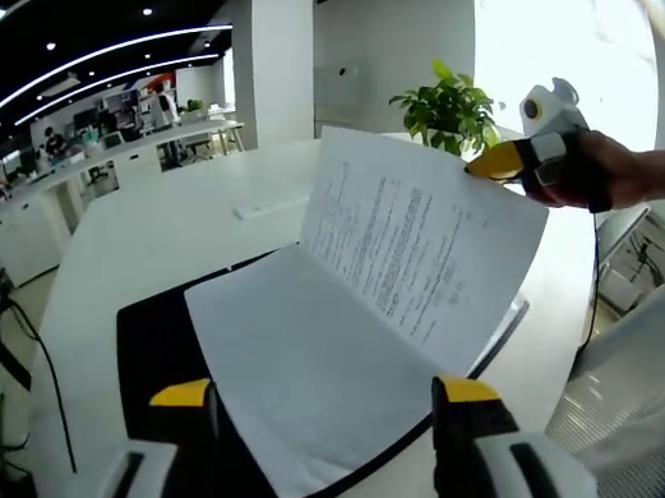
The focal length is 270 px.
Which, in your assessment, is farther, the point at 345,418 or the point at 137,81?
the point at 137,81

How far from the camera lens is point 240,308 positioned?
11.80 inches

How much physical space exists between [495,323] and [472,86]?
0.907m

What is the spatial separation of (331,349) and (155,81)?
296.46 inches

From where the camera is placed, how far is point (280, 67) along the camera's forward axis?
2323 millimetres

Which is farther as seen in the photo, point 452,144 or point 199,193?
point 452,144

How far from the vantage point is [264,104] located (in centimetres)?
246.0

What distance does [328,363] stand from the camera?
0.240m

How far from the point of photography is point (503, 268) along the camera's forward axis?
180mm

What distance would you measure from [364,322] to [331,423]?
11.7 centimetres

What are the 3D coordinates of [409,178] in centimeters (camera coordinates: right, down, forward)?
(7.4, -6.9, 24.7)

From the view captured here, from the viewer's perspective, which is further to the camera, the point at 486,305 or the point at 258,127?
the point at 258,127

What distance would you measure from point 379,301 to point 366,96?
3131 millimetres

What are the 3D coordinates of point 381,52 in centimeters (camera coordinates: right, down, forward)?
(55.9, -219.7, 239.6)

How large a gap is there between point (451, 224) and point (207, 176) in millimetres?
750

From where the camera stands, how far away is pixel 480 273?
0.197m

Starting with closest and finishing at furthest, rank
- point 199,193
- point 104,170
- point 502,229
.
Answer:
point 502,229 → point 199,193 → point 104,170

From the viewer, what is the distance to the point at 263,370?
23.2 cm

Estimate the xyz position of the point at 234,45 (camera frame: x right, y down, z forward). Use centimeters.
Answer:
(-108.3, -233.2, 225.8)

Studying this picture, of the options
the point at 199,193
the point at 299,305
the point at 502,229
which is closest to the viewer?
the point at 502,229

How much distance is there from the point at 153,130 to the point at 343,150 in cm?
451.9

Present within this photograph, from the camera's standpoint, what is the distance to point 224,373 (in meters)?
0.226

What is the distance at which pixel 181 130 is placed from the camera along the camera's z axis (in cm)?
219.8
